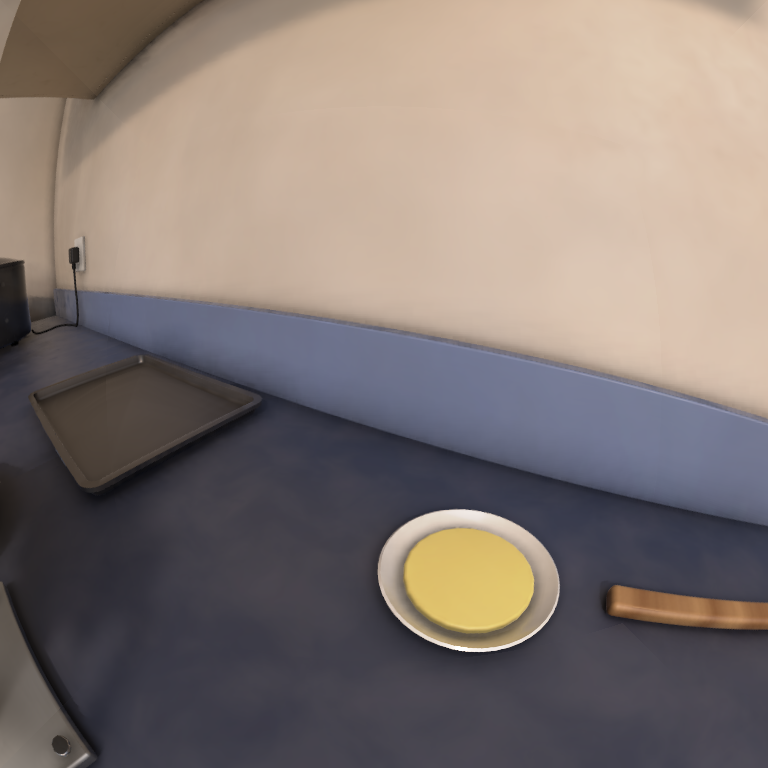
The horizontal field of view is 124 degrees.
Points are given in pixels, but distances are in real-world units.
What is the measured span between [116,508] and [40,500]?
2.98 inches

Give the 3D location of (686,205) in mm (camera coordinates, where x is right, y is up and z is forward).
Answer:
(209, 123, 158)

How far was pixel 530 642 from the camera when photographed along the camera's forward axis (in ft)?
0.414

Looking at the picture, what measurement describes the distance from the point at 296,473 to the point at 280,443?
1.76 inches

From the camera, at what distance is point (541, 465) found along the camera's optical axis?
25.3cm

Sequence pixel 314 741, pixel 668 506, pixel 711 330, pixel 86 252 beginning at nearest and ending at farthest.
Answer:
pixel 314 741 < pixel 711 330 < pixel 668 506 < pixel 86 252

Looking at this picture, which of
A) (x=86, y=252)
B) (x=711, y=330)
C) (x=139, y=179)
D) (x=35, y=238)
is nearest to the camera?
(x=711, y=330)

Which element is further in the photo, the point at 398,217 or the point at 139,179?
the point at 139,179

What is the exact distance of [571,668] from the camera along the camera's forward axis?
10.9cm

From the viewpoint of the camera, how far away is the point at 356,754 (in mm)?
78

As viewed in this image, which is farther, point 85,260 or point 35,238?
point 35,238

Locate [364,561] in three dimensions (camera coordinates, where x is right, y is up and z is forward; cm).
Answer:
(-1.1, -9.7, 17.6)

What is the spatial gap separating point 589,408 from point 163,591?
0.949 ft

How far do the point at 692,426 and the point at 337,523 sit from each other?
0.849ft

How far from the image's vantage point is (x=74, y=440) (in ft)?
0.773

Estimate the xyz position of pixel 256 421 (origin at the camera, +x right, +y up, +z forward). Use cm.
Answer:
(-11.8, -3.5, 31.2)

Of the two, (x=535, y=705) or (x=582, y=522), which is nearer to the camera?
(x=535, y=705)

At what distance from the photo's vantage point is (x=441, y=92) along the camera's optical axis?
208mm

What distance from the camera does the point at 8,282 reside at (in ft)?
1.427

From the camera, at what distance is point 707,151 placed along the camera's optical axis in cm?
13.3

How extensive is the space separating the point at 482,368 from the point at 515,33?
0.275 m

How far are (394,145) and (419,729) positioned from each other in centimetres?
35.9

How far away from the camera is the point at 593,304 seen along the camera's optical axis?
21.5 cm
